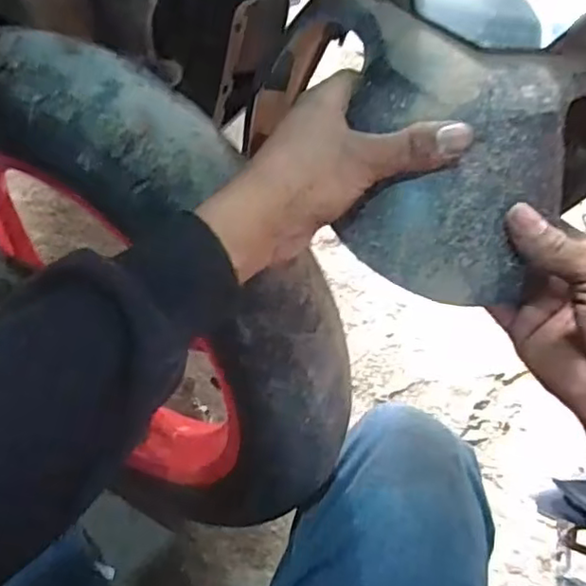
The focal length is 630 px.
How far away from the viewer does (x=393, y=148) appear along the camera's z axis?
0.314 meters

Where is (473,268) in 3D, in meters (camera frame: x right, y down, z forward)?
(0.091, -0.012, 0.319)

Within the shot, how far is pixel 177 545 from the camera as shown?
0.752 metres

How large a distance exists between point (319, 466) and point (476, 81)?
312 millimetres

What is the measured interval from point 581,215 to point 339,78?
76.2cm

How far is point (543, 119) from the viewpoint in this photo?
13.98 inches

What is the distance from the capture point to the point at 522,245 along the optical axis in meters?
0.325

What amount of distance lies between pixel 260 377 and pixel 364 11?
237 millimetres

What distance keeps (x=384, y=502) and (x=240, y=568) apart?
0.997 ft

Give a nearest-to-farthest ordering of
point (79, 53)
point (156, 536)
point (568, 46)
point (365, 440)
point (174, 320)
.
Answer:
point (174, 320) < point (568, 46) < point (79, 53) < point (365, 440) < point (156, 536)

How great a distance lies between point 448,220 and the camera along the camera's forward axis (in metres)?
0.320

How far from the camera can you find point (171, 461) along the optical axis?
2.096ft

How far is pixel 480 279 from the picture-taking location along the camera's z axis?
0.319 m

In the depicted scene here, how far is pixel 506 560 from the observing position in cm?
77.4

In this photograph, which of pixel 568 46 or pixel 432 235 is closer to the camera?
pixel 432 235

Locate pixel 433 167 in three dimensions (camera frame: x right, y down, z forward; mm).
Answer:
(71, -63, 323)

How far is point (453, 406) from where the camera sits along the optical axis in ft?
2.804

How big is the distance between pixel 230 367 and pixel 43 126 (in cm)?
19.9

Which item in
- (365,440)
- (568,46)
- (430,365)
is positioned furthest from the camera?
(430,365)

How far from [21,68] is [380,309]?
610 mm

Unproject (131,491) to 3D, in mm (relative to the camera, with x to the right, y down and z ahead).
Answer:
(-202, 248, 764)

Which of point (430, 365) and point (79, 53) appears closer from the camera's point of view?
point (79, 53)
